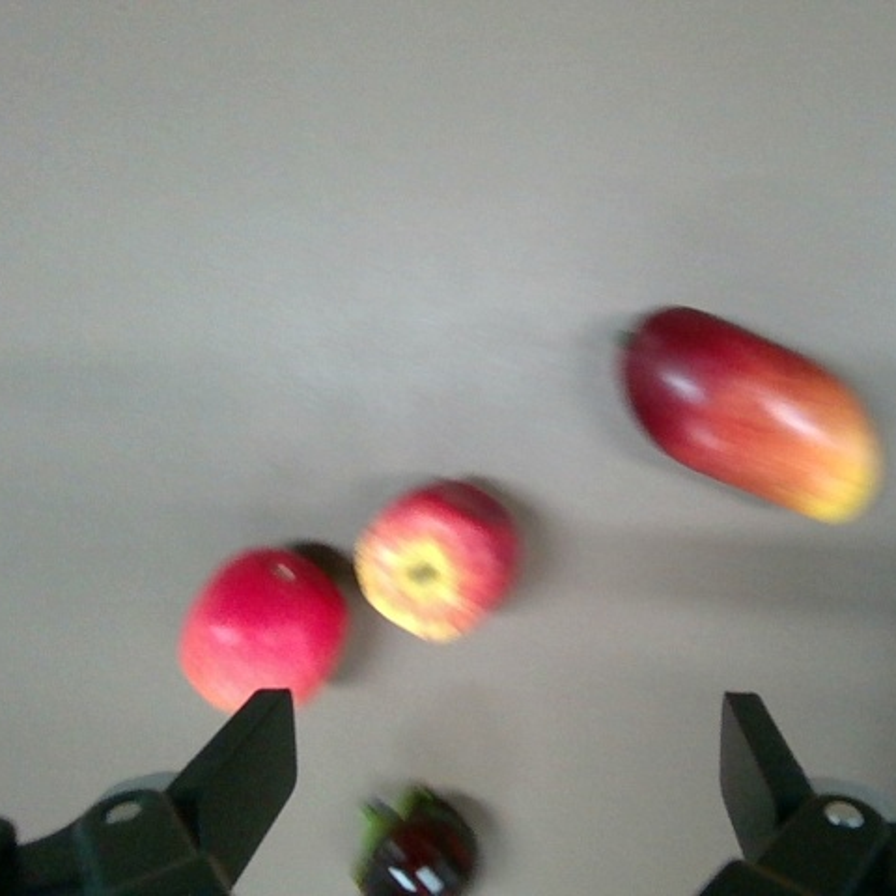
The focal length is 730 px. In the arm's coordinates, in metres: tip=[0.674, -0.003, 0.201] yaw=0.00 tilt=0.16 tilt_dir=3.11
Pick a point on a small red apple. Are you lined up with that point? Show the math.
Small red apple: at (267, 624)
Spot straight below the gripper: (595, 545)
Offset right in the image ≈ -0.142 m
Offset up in the image ≈ -0.024 m
Image right, in the arm's axes = (cos(yaw), sin(yaw)) = (cos(0.00), sin(0.00)) = (1.000, 0.000)
Image up, in the arm's axes = (-sin(yaw), cos(yaw)) = (0.000, 1.000)
Move = offset right × image right + offset up × image up = -0.142 × (1.000, 0.000) + (-0.024) × (0.000, 1.000) = (-0.142, -0.024) m
Target = tip + move = (0.674, -0.003) + (-0.142, -0.024) = (0.532, -0.027) m
Length of the move = √((-0.142)² + (-0.024)²) = 0.144 m
Lined up (within 0.02 m)? 0.144 ≥ 0.02, so no
